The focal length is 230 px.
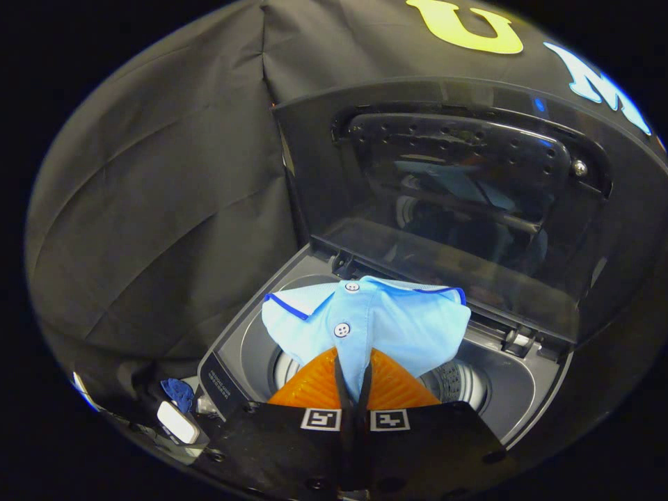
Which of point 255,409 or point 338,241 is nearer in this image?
point 255,409

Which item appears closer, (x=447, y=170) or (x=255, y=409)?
(x=255, y=409)

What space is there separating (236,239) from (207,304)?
0.27 metres

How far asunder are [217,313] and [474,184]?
2.650 feet

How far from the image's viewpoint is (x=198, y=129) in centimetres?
44.1

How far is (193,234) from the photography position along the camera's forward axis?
559mm

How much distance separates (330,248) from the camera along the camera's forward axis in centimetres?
31.5

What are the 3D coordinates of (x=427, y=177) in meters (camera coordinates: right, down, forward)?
(0.067, -0.063, 0.150)

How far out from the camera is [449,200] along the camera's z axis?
0.499 feet

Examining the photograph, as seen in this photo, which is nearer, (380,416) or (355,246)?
(380,416)

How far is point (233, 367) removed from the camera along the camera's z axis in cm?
22.9

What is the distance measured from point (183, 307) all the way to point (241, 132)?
2.050 ft

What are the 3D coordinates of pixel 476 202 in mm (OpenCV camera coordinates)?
(100, -41, 137)

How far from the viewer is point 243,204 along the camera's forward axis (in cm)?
63.1

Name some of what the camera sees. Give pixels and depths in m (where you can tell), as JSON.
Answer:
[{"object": "washing machine lid", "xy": [465, 202], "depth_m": 0.143}, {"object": "light blue shirt", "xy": [371, 328]}]

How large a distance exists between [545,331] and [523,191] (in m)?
0.17

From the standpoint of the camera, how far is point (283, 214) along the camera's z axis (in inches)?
29.03

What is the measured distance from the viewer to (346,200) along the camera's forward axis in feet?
0.76
